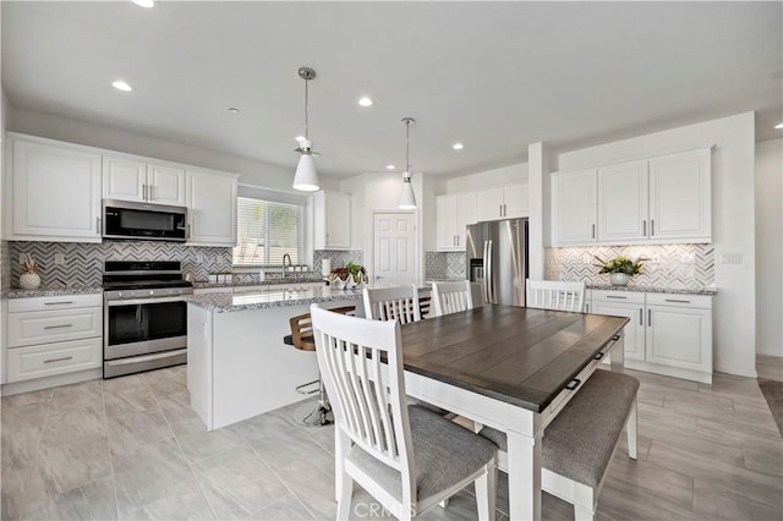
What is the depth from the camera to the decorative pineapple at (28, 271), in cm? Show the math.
Edge pixels: (28, 253), (28, 290)
Actual size across the view ≈ 35.0 cm
Size in the image = 290 - 253 = 37 px
Focal length ≈ 330 px
Distance from the camera = focal length * actual size / size in the image = 330 * 35.0 / 37 = 312.2 cm
